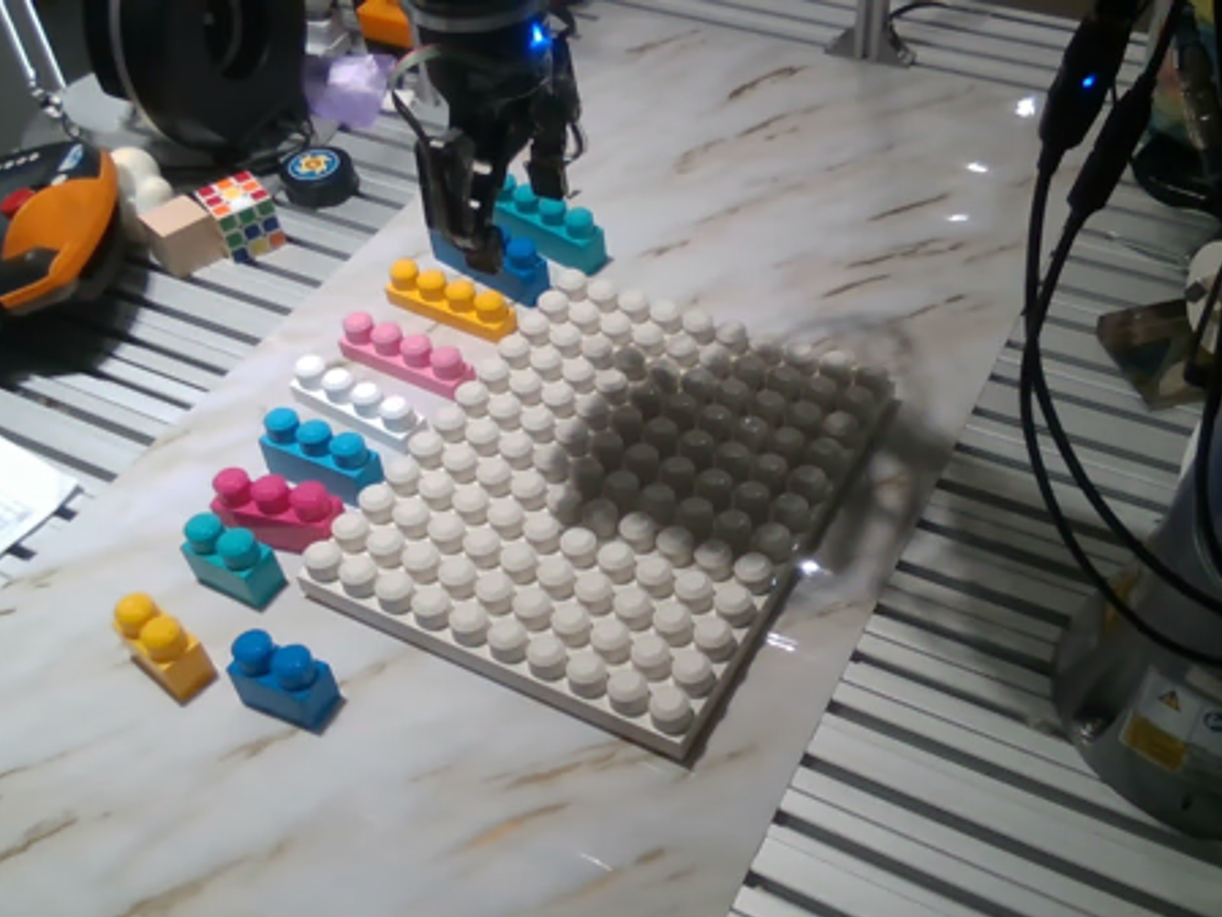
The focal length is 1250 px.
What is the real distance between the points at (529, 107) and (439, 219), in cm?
8.9
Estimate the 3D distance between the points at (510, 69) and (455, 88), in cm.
3.5
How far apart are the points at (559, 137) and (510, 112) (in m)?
0.066
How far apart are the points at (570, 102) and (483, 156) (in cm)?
9.8
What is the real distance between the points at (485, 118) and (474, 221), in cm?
6.3
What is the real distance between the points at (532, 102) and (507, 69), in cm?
5.8
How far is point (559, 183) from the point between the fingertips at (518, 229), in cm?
4.5
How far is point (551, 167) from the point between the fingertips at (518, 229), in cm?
4.9
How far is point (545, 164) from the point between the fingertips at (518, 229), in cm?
4.9
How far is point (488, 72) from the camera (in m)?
0.714
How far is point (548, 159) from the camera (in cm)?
84.4
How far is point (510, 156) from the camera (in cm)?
77.1
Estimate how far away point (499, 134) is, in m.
0.760
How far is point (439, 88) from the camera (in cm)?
73.4
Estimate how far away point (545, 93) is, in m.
0.833
